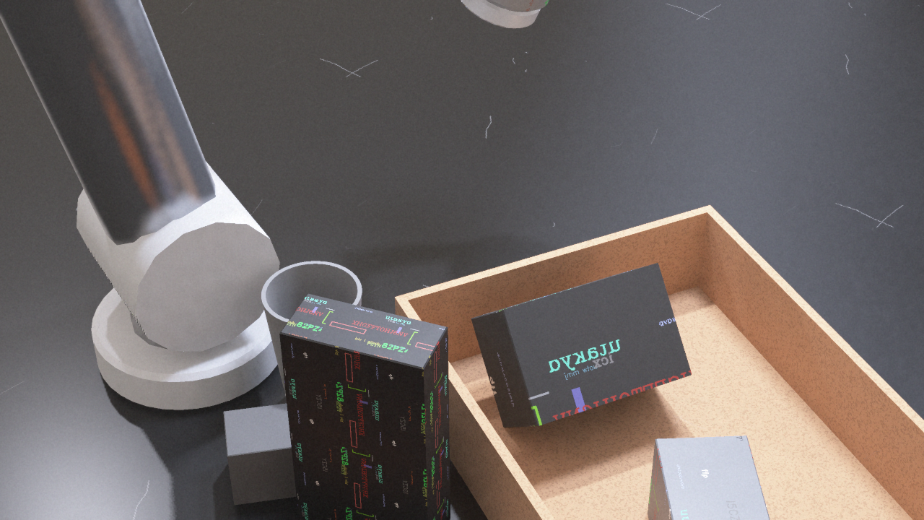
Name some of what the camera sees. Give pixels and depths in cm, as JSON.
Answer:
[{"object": "block", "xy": [259, 453], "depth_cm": 98.9}]

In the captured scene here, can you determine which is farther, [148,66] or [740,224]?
[740,224]

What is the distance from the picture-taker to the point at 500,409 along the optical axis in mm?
1061

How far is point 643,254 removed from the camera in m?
1.142

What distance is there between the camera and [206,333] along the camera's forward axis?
3.476 ft

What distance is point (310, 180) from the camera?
4.295 feet

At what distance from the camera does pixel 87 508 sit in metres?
1.014

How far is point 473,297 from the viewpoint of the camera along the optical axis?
1.091m

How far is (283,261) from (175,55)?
35.0 cm

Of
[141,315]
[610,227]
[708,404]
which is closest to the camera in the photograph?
[141,315]

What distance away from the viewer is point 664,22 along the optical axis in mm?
1523

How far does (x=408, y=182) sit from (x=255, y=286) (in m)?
0.279

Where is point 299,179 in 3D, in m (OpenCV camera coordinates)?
(-0.140, -0.070, 1.311)

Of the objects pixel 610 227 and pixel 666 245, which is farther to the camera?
pixel 610 227

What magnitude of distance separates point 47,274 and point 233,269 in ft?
0.796

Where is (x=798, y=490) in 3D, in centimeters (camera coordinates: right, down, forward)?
(22.6, 15.5, 101.9)

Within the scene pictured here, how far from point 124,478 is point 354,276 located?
8.20 inches

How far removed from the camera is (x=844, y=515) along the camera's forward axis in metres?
1.002
